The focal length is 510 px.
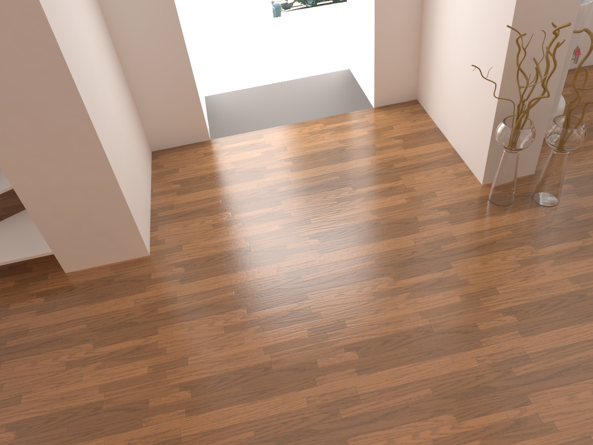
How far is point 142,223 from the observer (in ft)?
10.1

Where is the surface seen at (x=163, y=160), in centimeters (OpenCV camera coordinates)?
(-98, -46, 379)

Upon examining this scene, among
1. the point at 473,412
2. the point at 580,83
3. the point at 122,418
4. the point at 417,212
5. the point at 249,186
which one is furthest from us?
the point at 580,83

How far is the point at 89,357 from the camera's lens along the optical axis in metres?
2.59

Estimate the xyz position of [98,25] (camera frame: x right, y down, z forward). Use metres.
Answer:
(-1.16, -1.15, 3.00)

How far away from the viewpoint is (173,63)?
3.48 metres

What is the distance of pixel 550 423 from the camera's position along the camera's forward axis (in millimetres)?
2118

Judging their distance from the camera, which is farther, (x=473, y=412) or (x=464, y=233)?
(x=464, y=233)

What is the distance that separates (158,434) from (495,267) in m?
1.87

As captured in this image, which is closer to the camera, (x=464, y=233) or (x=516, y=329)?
(x=516, y=329)

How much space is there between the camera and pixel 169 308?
276cm

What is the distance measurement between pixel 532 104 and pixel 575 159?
2.92 feet

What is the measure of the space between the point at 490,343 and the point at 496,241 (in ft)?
2.26

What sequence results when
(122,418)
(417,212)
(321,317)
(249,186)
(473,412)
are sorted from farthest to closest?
(249,186) > (417,212) > (321,317) > (122,418) > (473,412)

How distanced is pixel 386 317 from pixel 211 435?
999 millimetres

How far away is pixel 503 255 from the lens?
2796mm

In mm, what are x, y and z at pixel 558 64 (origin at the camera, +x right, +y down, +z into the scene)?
(1403, -845, 2750)

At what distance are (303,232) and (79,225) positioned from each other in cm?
127

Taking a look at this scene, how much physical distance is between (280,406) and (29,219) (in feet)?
6.47

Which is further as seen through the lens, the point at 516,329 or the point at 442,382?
the point at 516,329

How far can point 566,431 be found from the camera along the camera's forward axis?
2088 millimetres

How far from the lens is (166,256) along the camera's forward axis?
3.06 m

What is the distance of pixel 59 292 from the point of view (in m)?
2.93
